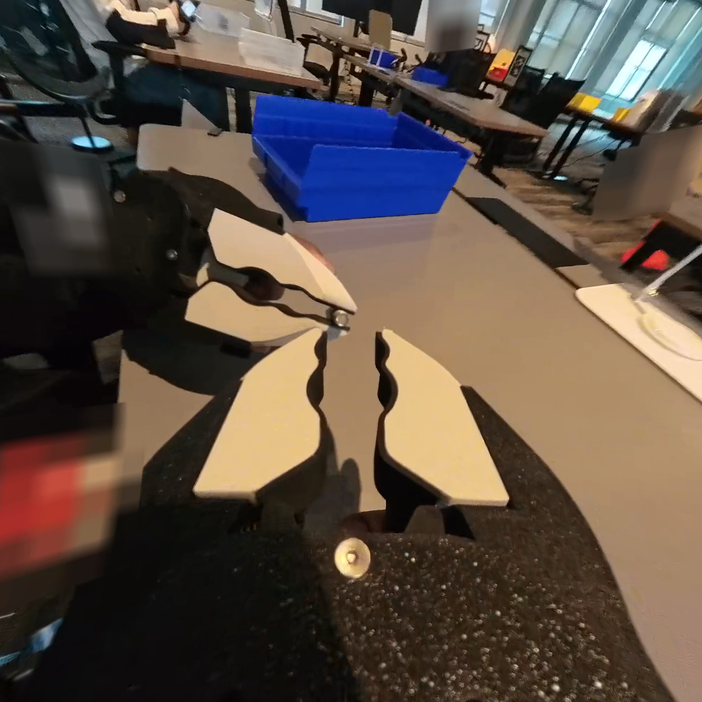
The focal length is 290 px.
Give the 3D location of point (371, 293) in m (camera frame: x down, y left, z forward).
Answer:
(-0.068, -0.025, 0.350)

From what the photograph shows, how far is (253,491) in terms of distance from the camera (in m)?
0.062

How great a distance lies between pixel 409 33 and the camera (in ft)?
15.490

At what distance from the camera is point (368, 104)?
3.650 m

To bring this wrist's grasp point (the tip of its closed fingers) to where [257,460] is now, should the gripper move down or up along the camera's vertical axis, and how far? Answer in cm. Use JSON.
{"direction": "down", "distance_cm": 3.6}

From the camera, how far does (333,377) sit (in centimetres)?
26.1

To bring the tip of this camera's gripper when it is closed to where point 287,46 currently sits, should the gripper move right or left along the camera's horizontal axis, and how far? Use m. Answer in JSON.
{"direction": "left", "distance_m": 0.309}

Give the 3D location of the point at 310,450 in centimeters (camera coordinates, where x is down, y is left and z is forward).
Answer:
(2.4, 1.0, 7.1)

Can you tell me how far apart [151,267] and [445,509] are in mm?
182

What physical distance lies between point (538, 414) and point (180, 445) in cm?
30.2

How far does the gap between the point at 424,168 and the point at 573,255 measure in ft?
1.063

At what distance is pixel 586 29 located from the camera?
16.352ft

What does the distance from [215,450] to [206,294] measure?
12.0cm

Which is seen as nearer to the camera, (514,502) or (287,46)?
(514,502)

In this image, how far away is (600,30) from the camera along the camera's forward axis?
194.54 inches

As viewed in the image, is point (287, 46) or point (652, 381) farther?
point (287, 46)

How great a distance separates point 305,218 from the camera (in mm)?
428

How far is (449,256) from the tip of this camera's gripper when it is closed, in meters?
0.363

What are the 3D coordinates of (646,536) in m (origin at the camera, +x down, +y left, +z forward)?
(0.138, -0.221, 0.220)

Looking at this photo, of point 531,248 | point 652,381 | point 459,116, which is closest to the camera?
point 652,381

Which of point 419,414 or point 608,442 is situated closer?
point 419,414

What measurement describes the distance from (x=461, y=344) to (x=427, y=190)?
0.996ft

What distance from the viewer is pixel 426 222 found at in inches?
20.06

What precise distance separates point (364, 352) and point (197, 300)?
0.523 ft

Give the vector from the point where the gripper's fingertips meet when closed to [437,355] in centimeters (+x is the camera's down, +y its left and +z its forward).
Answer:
(1.5, -8.9, 16.0)

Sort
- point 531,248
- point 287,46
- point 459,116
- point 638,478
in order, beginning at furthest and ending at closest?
point 459,116
point 287,46
point 531,248
point 638,478

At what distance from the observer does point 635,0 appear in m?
4.732
